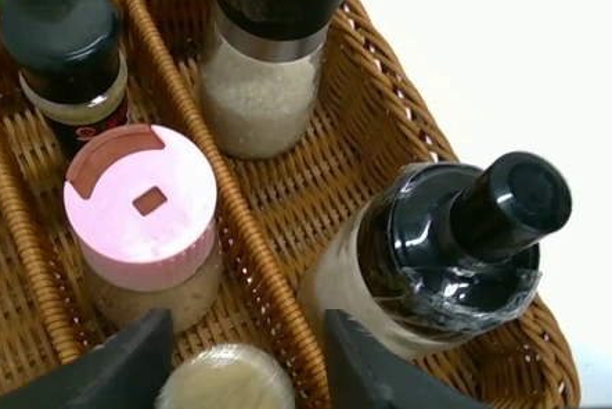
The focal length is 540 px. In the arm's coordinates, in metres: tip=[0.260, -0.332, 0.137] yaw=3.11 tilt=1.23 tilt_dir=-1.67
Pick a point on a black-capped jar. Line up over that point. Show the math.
Black-capped jar: at (58, 24)
Spot straight below the gripper: (209, 378)
Offset right in the picture ~ -0.064 m
Offset up in the picture ~ 0.103 m
Picture right, in the arm's axes = (cos(yaw), sin(yaw)) = (cos(3.11), sin(3.11)) = (-1.000, 0.032)
Picture up, in the arm's axes = (-sin(yaw), cos(yaw)) = (-0.032, -1.000)
Move = offset right * picture right + offset up * picture up = -0.064 * (-1.000, 0.032) + 0.103 * (-0.032, -1.000) = (0.061, -0.105) m
Goal = tip + move = (0.260, -0.332) + (0.061, -0.105) = (0.321, -0.437) m
Distance to move = sqrt(0.061**2 + (-0.105)**2) = 0.121 m
Already lined up (within 0.02 m)? 0.121 >= 0.02, so no
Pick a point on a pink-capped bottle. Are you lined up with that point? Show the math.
Pink-capped bottle: at (141, 187)
Spot straight below the gripper: (209, 378)
Offset right in the picture ~ -0.032 m
Offset up in the picture ~ 0.043 m
Picture right, in the arm's axes = (cos(yaw), sin(yaw)) = (cos(3.11), sin(3.11)) = (-1.000, 0.032)
Picture up, in the arm's axes = (-sin(yaw), cos(yaw)) = (-0.032, -1.000)
Move = offset right * picture right + offset up * picture up = -0.032 * (-1.000, 0.032) + 0.043 * (-0.032, -1.000) = (0.031, -0.044) m
Goal = tip + move = (0.260, -0.332) + (0.031, -0.044) = (0.291, -0.376) m
Distance to move = sqrt(0.031**2 + (-0.044)**2) = 0.054 m
Lined up (within 0.02 m)? 0.054 >= 0.02, so no
